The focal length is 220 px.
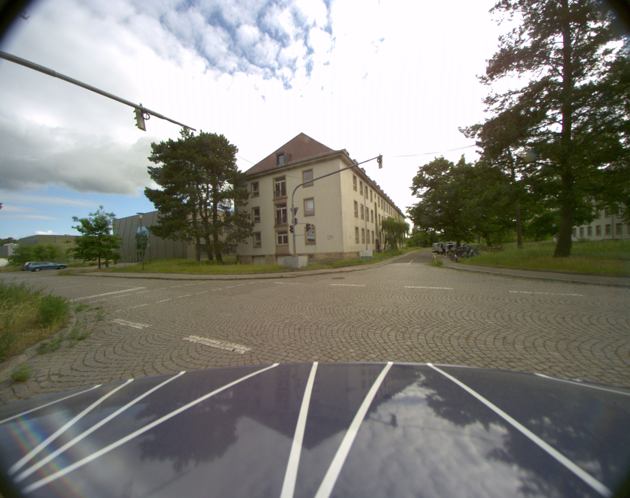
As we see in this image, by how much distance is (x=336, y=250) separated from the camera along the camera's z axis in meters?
25.3

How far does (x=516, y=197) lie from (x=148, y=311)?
18.1 m

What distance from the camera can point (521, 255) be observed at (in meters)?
15.7

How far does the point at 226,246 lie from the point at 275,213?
7.67 metres

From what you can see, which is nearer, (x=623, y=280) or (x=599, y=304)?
(x=599, y=304)

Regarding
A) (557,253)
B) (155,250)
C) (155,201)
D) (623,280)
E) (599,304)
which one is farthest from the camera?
(155,250)

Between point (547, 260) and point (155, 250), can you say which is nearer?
point (547, 260)

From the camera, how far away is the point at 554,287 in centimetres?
835

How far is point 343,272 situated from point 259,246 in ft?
59.2

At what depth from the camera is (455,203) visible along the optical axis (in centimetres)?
2751

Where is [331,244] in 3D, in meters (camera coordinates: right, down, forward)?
(1.79, -0.78, 25.52)

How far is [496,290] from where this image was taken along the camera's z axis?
25.3ft

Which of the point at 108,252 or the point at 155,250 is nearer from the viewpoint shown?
the point at 108,252

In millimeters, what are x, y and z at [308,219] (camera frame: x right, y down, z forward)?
(-969, -3884, 26862)

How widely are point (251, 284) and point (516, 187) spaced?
16124mm

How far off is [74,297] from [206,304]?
25.5 feet

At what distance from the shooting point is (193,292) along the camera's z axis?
953cm

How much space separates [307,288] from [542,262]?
1407 centimetres

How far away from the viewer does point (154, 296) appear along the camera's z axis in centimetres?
914

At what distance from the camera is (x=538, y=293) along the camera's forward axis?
700 centimetres

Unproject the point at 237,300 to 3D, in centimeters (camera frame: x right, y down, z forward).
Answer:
(-268, 168, 751)

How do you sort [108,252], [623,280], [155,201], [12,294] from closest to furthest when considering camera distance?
[12,294], [623,280], [155,201], [108,252]

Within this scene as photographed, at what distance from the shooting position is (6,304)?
612 centimetres
